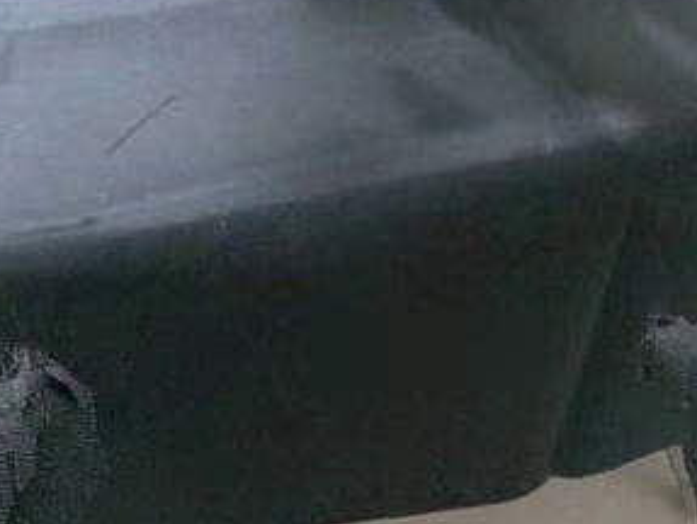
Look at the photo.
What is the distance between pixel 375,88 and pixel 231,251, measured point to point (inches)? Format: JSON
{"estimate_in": 2.3}

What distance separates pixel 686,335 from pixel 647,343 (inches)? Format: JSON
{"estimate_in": 0.3}

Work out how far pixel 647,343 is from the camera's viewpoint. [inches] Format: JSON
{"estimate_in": 4.3}

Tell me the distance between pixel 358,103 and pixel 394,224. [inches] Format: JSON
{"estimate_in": 1.3}

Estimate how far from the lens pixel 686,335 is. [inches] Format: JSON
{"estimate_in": 4.0}

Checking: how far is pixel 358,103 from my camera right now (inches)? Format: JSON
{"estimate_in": 9.0}

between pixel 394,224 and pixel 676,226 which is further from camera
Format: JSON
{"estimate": "pixel 676,226"}

